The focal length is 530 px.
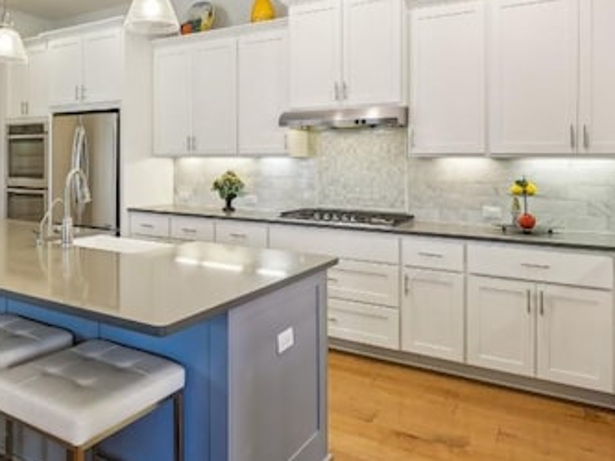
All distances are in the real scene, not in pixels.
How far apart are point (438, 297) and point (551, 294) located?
0.59 meters

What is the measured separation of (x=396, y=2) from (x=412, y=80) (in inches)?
20.8

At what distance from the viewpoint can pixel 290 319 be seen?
2102 mm

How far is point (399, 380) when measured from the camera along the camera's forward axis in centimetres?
345

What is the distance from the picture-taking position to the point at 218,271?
1.96 m

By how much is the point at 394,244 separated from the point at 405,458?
4.29ft

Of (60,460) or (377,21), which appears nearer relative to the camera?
(60,460)

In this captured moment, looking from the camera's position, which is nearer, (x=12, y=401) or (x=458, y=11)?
(x=12, y=401)

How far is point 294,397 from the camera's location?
2.16 meters

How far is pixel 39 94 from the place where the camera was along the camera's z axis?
190 inches

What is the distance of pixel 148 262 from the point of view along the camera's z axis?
2108 mm

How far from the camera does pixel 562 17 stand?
3.22 meters

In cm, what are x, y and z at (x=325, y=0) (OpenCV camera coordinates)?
(13, -166, 372)

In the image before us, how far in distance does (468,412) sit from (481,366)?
0.39m

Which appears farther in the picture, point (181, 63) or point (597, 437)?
point (181, 63)

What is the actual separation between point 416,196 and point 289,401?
2264 mm

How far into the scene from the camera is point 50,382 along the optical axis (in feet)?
5.15

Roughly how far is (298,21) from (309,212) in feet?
4.71

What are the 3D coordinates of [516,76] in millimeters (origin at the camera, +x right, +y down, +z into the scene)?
(1242, -953, 3364)

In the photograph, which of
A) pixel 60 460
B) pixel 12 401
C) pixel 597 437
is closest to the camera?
pixel 12 401

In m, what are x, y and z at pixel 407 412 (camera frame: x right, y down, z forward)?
(0.50, 0.94, 3.05)

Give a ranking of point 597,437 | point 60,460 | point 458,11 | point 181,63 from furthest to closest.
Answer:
point 181,63 → point 458,11 → point 597,437 → point 60,460

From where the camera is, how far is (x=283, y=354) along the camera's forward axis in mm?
2054
